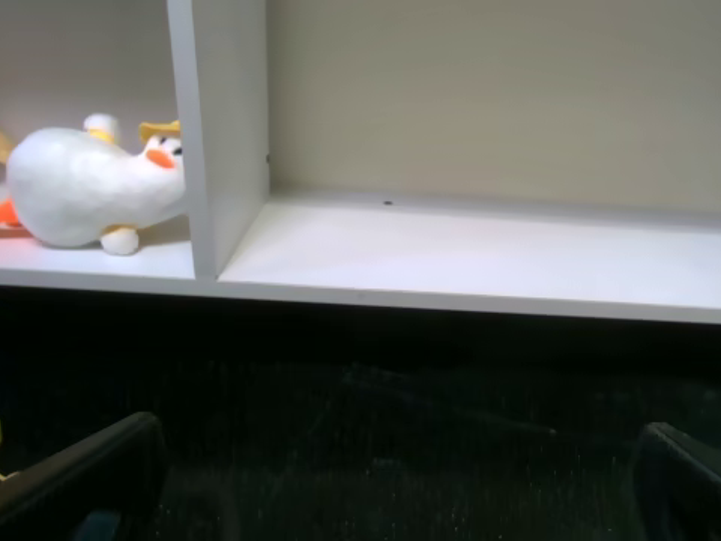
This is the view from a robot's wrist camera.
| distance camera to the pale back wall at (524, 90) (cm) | 46.3 |
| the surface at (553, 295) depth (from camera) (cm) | 33.3 |
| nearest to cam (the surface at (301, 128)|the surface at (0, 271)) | surface at (0, 271) |
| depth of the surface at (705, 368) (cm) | 42.4 |
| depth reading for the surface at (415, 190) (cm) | 51.3 |
